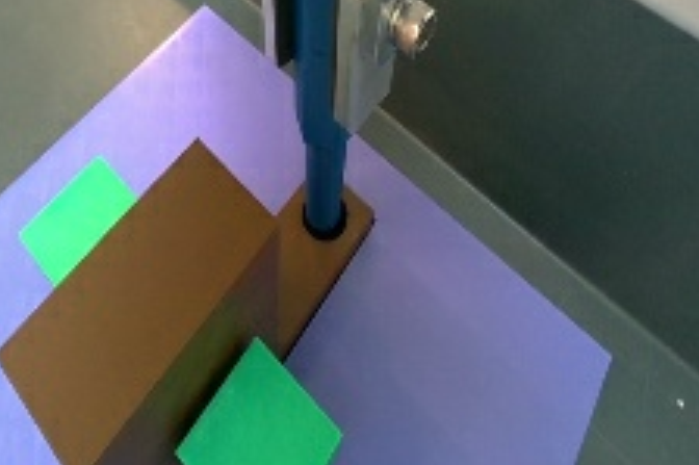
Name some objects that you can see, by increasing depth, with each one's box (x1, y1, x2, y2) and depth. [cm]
green block: [19, 156, 137, 284]; 14.8 cm
brown block: [278, 190, 374, 356]; 19.4 cm

